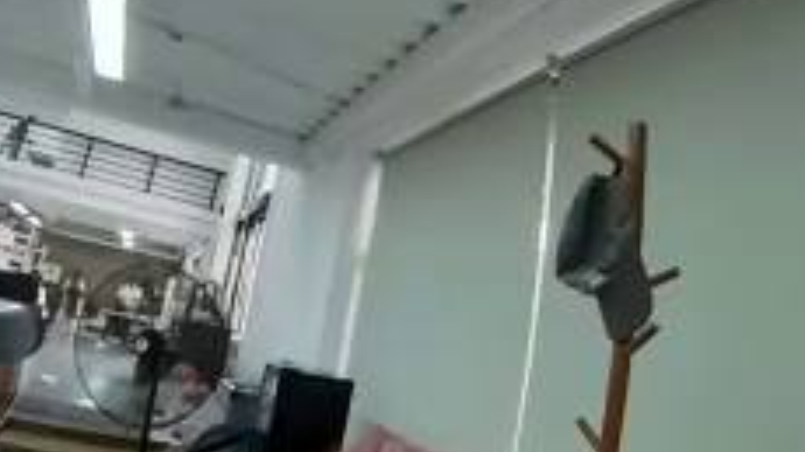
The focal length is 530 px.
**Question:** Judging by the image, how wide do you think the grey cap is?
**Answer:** Around 13.9cm

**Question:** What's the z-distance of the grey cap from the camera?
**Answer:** Around 83.5cm

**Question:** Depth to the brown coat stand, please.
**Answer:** Around 82.7cm

